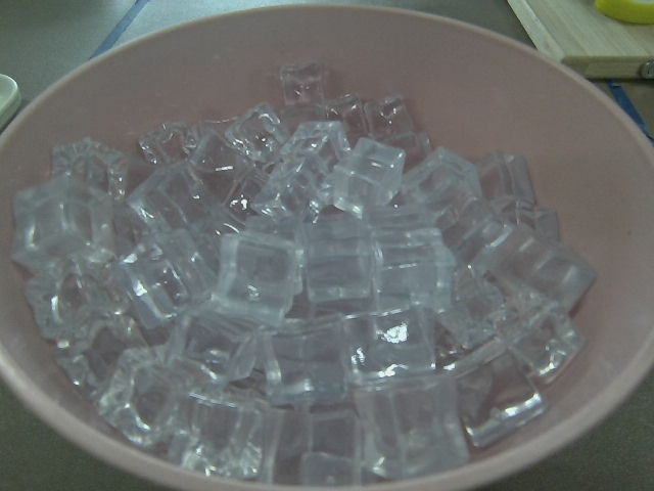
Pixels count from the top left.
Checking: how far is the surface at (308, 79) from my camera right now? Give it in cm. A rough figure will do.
22 centimeters

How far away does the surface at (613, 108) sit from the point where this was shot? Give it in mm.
160 millimeters

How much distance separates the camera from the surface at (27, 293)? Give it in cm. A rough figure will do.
14 centimeters

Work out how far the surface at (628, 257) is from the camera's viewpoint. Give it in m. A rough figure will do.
0.15 meters

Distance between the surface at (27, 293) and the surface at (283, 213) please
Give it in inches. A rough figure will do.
3 inches

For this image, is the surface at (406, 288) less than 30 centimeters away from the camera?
yes

